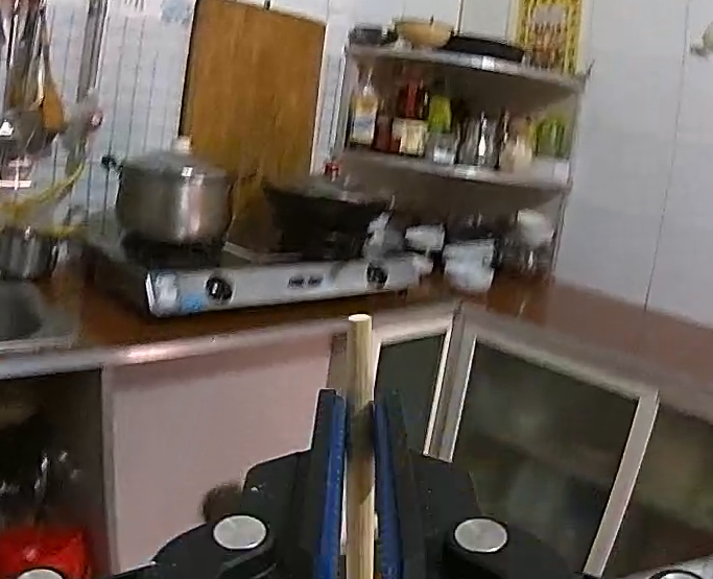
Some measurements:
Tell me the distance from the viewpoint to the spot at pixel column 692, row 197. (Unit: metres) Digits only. 1.702
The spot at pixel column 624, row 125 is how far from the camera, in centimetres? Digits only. 183.9
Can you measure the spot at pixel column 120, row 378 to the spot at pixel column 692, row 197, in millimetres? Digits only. 1591
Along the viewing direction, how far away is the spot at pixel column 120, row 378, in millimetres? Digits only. 1047
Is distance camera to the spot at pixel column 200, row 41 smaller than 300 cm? yes
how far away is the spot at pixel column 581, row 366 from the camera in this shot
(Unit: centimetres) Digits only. 138.4
